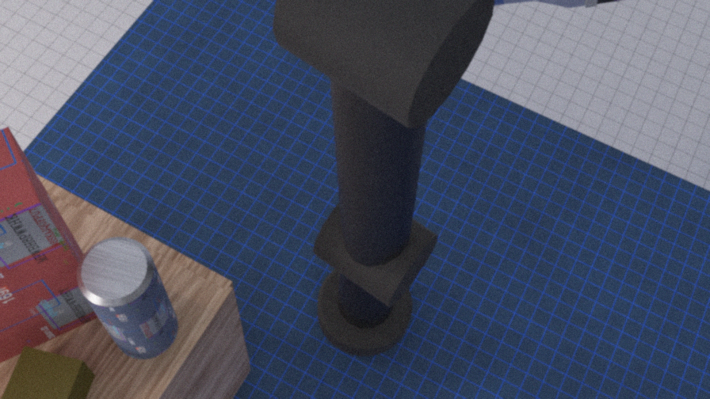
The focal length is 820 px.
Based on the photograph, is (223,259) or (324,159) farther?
(324,159)

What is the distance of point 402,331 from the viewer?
936 mm

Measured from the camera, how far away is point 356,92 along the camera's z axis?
45.3cm

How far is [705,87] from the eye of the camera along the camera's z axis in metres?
1.922

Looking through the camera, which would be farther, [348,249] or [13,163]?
[348,249]

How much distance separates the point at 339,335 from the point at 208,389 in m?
0.180

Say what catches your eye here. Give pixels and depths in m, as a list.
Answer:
- can [128, 297]: 0.563 m

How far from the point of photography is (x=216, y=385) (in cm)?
82.5

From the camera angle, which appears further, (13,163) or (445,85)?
(13,163)

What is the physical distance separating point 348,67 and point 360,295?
0.446 meters

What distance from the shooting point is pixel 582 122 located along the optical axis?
1857mm

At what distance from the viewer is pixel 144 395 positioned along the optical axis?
0.664 metres

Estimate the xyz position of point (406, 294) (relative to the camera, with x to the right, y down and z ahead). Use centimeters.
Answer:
(6.0, 11.0, 95.4)

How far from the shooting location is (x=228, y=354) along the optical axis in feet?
2.652

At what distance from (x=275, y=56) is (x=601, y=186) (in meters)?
0.478

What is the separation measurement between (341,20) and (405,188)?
8.22 inches

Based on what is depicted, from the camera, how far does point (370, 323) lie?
3.012 ft

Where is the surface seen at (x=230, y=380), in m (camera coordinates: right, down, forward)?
(-0.132, 0.193, 0.872)
